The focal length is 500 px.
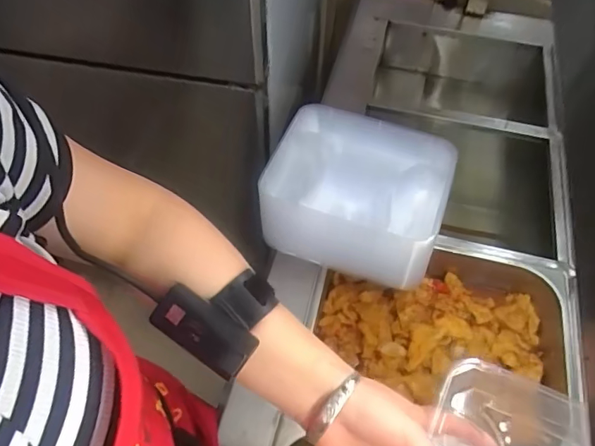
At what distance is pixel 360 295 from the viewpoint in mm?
688

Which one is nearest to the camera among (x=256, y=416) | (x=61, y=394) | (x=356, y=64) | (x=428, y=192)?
(x=61, y=394)

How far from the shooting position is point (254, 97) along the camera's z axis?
0.769 meters

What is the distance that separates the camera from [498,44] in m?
1.041

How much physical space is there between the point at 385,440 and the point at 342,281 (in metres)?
0.380

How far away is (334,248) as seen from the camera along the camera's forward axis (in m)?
0.594

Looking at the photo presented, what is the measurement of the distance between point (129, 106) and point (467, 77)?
740 millimetres

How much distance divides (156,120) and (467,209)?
618 millimetres

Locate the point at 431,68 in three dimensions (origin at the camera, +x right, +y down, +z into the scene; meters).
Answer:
(0.295, -0.340, 1.106)

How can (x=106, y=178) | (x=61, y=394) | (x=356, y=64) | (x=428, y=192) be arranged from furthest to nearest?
(x=356, y=64), (x=428, y=192), (x=106, y=178), (x=61, y=394)

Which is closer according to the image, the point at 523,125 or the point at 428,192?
the point at 428,192

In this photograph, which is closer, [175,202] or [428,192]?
[175,202]

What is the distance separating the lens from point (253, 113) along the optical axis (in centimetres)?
79.1

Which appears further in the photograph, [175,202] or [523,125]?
[523,125]

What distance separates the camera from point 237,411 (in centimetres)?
55.0

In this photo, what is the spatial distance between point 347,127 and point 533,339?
0.380m

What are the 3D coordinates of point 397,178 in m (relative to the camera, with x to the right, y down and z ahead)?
(0.124, -0.055, 0.625)

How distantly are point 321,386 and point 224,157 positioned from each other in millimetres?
579

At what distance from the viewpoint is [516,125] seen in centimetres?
86.5

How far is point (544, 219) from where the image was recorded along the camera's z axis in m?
0.944

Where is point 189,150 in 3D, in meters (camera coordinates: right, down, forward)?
(-0.191, -0.127, 0.882)

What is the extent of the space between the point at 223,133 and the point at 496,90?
0.646m

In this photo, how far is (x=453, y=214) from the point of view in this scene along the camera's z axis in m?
1.020
